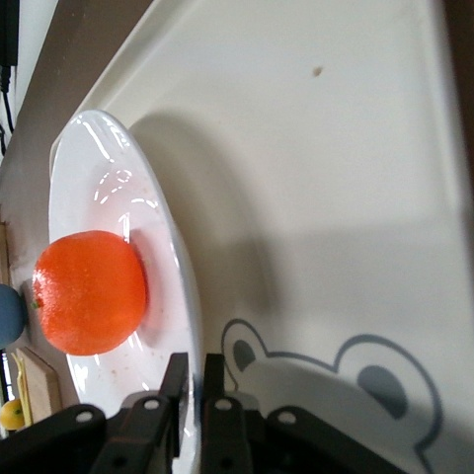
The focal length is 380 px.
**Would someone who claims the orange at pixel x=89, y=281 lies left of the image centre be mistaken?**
no

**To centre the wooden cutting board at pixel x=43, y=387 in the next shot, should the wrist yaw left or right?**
left

